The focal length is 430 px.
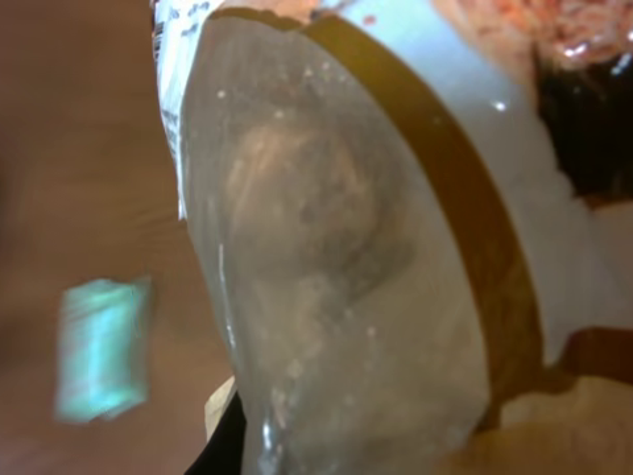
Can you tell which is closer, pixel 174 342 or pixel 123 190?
pixel 174 342

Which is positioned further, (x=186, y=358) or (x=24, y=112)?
(x=24, y=112)

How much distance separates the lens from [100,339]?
43.9 cm

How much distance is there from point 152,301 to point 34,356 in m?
0.155

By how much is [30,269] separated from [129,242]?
13.7 cm

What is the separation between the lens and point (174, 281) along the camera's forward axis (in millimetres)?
436

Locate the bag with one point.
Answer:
(326, 264)

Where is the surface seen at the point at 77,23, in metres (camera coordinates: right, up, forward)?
(-0.335, 0.300, 0.577)

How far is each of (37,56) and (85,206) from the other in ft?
0.875

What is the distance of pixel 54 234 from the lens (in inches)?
19.32

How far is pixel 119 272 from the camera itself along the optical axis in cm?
45.5

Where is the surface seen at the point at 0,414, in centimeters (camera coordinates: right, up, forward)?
(-34.3, -19.3, 44.5)

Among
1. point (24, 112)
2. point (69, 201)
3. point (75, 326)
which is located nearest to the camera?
point (75, 326)

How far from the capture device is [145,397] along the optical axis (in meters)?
0.411

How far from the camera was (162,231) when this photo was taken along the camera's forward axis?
454 mm

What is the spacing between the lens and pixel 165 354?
418mm

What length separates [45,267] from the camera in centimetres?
48.1

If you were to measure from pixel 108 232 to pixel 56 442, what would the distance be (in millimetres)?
223
